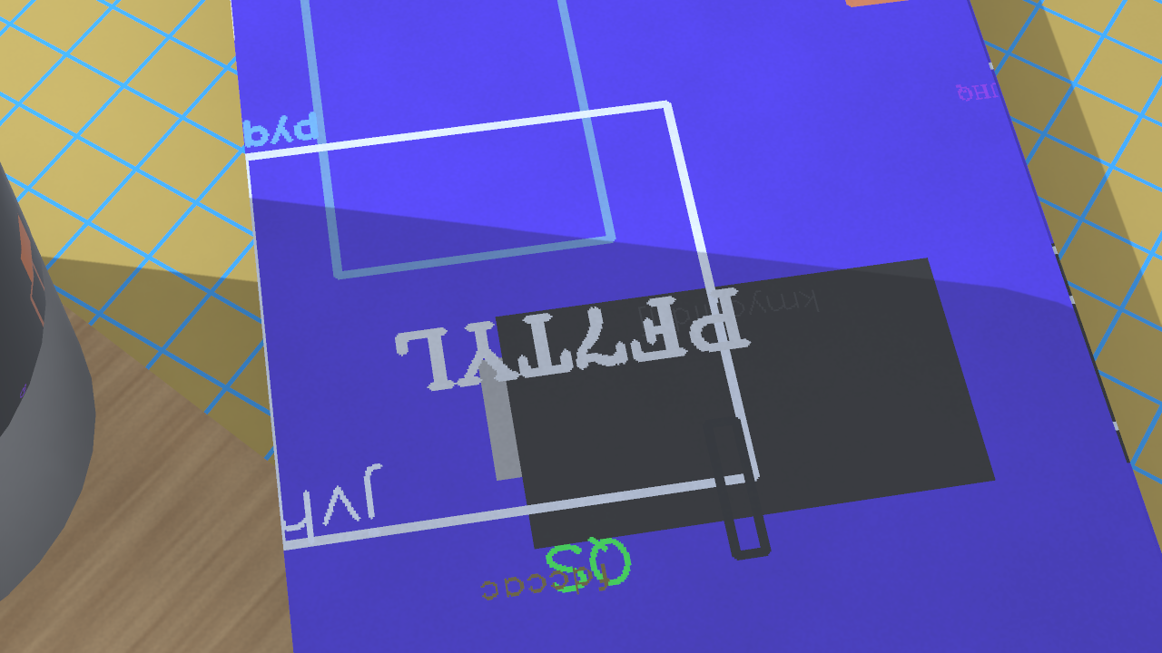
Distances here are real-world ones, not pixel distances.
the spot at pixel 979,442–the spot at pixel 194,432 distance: 14 centimeters.
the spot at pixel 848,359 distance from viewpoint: 32 centimeters.
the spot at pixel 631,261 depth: 33 centimeters.
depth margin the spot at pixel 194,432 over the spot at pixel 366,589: 5 centimeters.
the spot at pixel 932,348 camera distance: 32 centimeters.
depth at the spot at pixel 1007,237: 33 centimeters.
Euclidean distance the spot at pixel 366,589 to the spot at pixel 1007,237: 13 centimeters.
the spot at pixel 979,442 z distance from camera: 31 centimeters.
